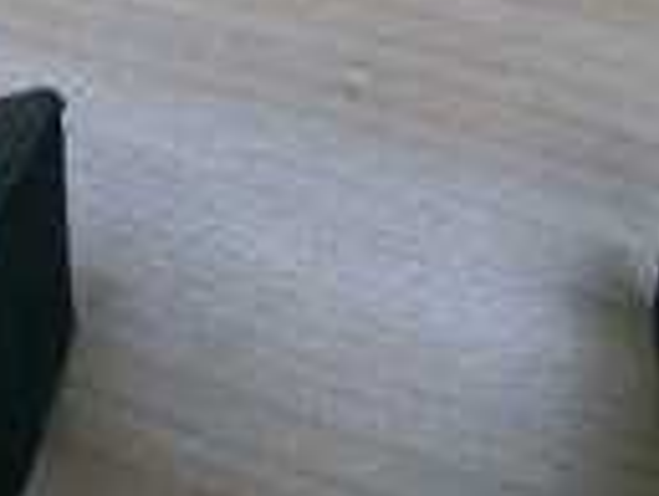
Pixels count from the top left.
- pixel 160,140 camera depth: 12 cm.
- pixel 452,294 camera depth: 11 cm.
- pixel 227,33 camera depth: 12 cm.
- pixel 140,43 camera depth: 12 cm.
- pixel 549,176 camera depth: 12 cm.
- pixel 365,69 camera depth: 12 cm.
